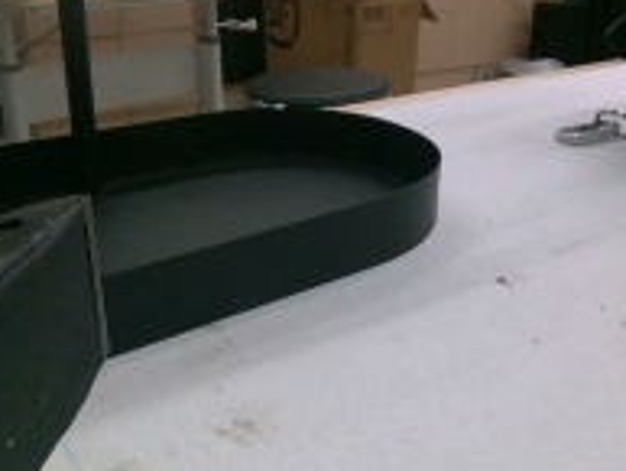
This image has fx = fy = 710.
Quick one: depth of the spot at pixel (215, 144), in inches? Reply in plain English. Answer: About 16 in from the camera.
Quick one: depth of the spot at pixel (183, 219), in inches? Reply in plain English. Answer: About 14 in from the camera.
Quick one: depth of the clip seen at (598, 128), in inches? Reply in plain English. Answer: About 19 in from the camera.
